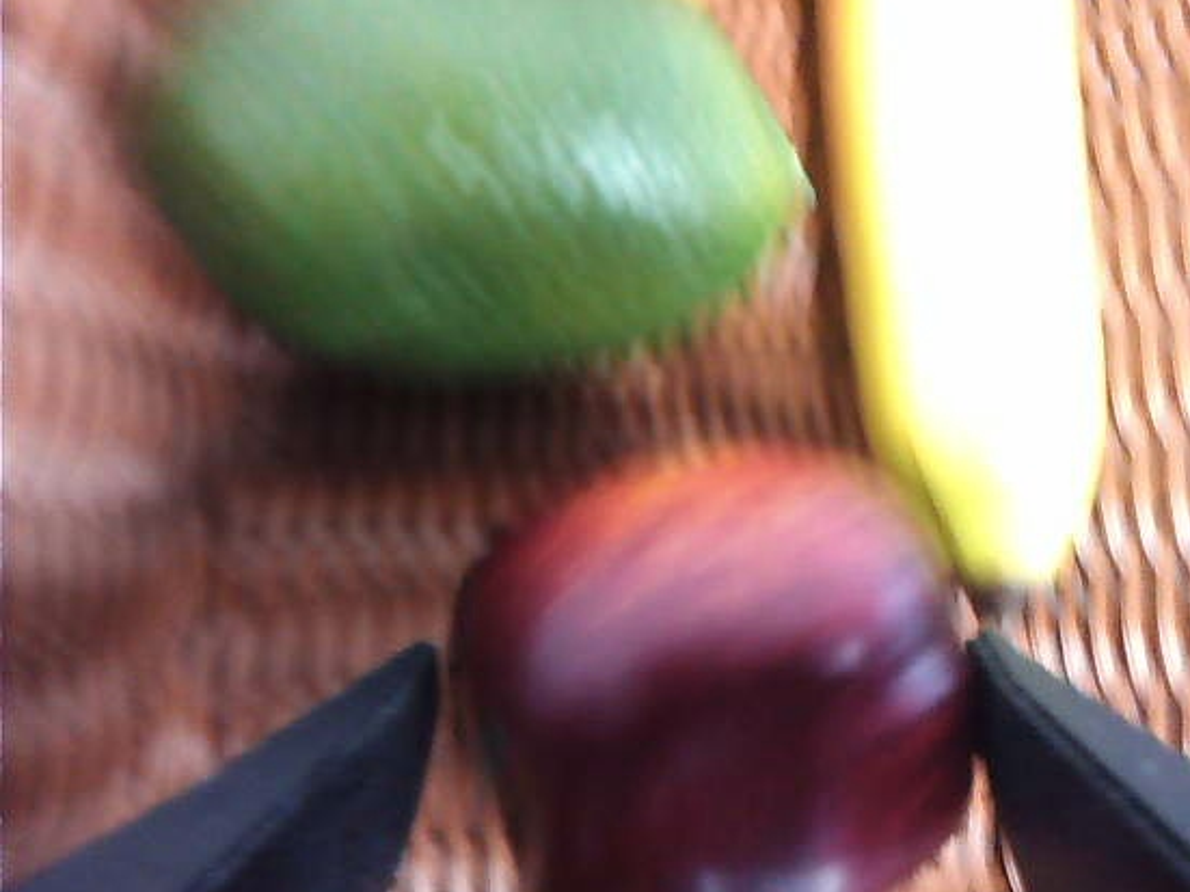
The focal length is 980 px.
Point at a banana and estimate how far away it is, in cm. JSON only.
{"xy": [959, 238], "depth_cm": 14.8}
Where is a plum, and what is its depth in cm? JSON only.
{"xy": [713, 711], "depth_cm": 9.9}
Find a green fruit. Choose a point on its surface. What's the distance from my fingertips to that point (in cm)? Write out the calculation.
Where the fingertips would meet: at (715, 666), depth ≈ 12.3 cm
Green fruit: at (467, 171), depth ≈ 11.2 cm
Ahead = object depth - fingertip depth = 11.2 - 12.3 = -1.1 cm
Right of the fingertips ≈ -2.8 cm
Down from the fingertips ≈ -5.9 cm
Straight-line distance = √(ahead² + right² + down²) = √((-1.1)² + (-2.8)² + (-5.9)²) = 6.6 cm
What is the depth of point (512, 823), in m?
0.105
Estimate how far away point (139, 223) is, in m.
0.126
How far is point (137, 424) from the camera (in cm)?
12.7
